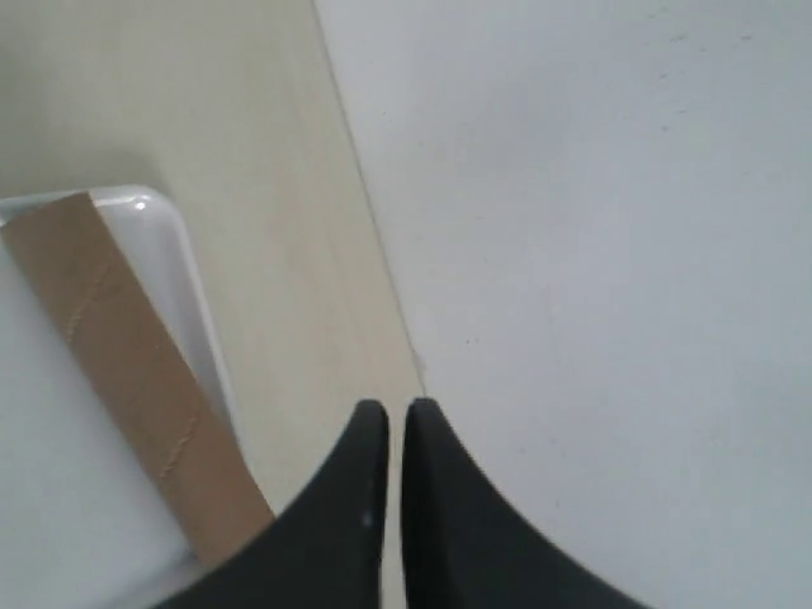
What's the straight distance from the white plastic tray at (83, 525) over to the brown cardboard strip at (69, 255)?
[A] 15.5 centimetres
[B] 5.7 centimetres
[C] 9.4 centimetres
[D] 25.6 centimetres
[A]
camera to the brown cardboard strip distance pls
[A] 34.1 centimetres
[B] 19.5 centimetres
[A]
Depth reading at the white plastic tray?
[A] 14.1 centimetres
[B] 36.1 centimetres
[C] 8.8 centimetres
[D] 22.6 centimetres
[B]
